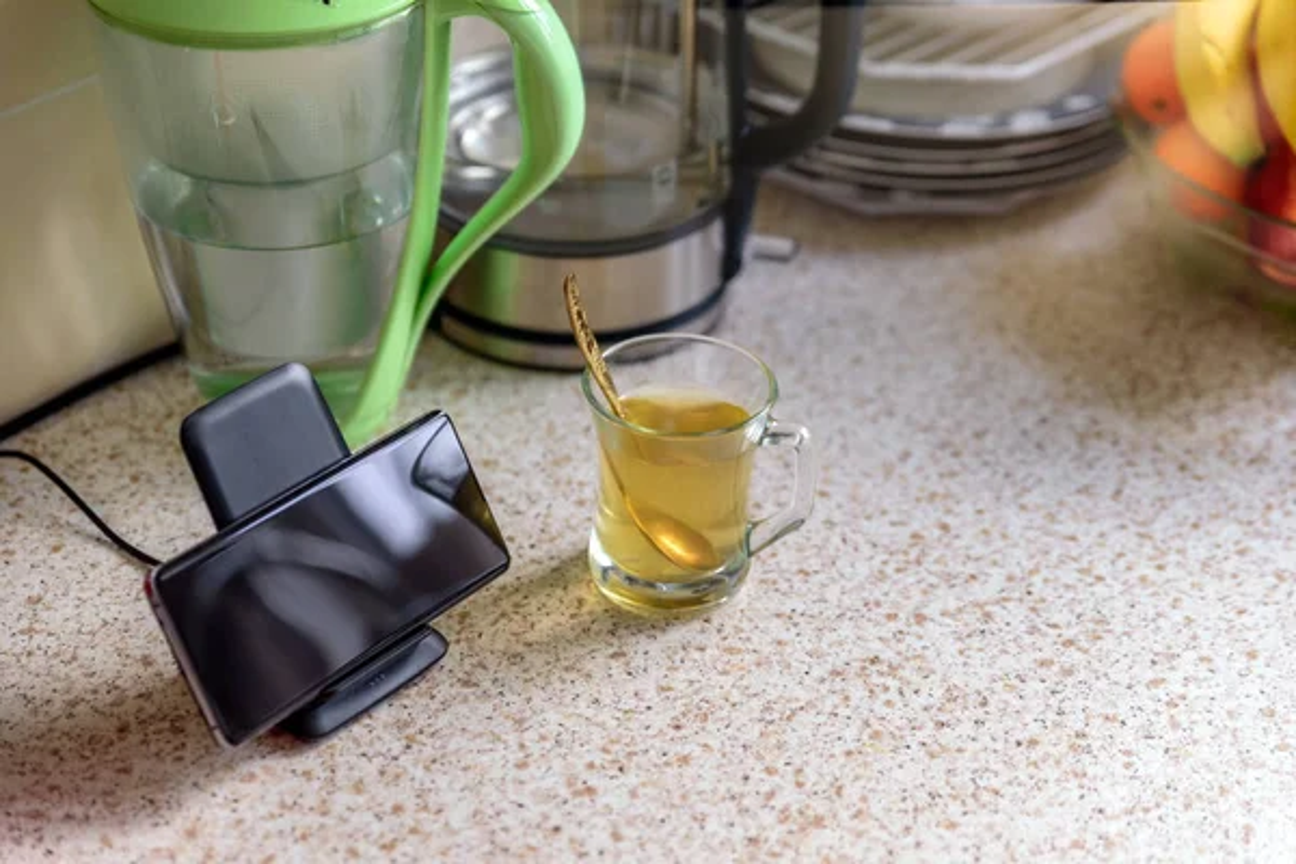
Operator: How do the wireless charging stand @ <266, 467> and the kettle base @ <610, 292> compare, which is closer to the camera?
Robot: wireless charging stand
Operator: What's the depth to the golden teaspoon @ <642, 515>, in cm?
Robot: 88.3
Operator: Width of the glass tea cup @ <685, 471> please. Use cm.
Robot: 9.1
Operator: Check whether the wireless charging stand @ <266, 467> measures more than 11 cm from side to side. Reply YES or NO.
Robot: NO
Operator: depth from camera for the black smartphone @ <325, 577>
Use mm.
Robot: 815
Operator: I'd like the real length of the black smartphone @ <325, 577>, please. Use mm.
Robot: 134
